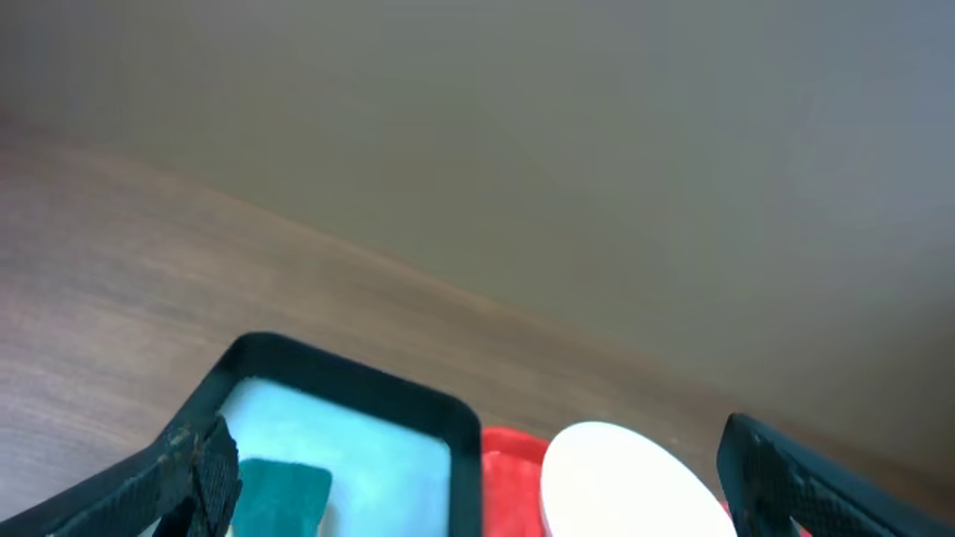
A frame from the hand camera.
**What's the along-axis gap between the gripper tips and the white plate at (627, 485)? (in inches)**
Roughly 8.8 inches.

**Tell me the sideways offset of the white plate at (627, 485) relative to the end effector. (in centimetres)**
13.0 centimetres right.

